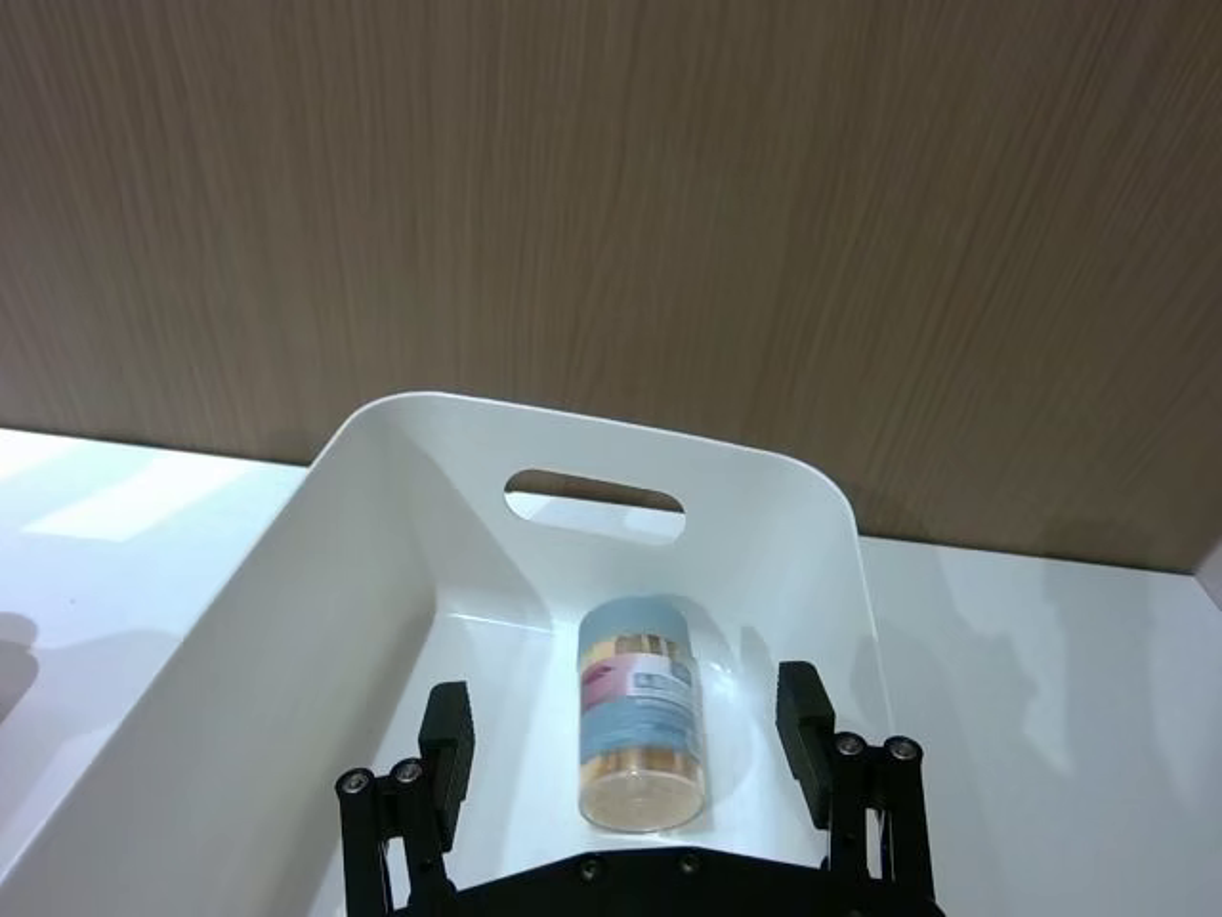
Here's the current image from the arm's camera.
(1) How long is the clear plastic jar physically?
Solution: around 0.089 m
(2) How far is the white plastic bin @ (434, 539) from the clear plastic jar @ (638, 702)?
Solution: around 0.121 m
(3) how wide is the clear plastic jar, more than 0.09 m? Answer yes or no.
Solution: no
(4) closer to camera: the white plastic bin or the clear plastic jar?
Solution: the clear plastic jar
